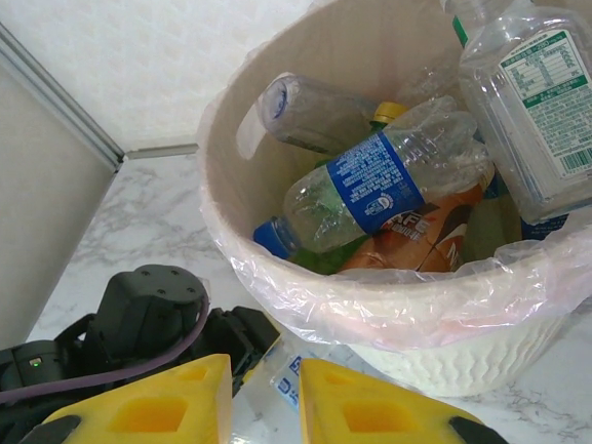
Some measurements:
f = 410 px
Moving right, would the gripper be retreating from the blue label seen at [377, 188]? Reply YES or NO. NO
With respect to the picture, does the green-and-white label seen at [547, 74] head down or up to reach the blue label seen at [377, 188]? down
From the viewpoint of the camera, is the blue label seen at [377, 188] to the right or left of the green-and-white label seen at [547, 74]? left
